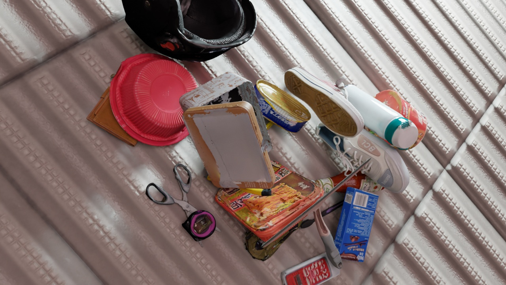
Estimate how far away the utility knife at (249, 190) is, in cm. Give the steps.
Opposite edges: (207, 179), (271, 193)
True size across the line of sight ≈ 13.1 cm
Size in the image = √((271 - 207)² + (193 - 179)²) = 66 px
Focal length ≈ 360 px
Depth = focal length × true size / size in the image = 360 × 13.1 / 66 = 71.5 cm
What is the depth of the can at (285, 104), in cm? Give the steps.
Opposite edges: (254, 86), (307, 122)
True size across the line of sight ≈ 14.5 cm
Size in the image = √((307 - 254)² + (122 - 86)²) = 64 px
Depth = focal length × true size / size in the image = 360 × 14.5 / 64 = 81.6 cm
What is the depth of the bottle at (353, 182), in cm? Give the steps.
Opposite edges: (315, 180), (383, 188)
True size across the line of sight ≈ 16.0 cm
Size in the image = √((383 - 315)² + (188 - 180)²) = 68 px
Depth = focal length × true size / size in the image = 360 × 16.0 / 68 = 84.7 cm
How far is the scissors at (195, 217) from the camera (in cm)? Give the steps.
Opposite edges: (174, 166), (219, 231)
True size across the line of sight ≈ 16.0 cm
Size in the image = √((219 - 174)² + (231 - 166)²) = 79 px
Depth = focal length × true size / size in the image = 360 × 16.0 / 79 = 72.9 cm
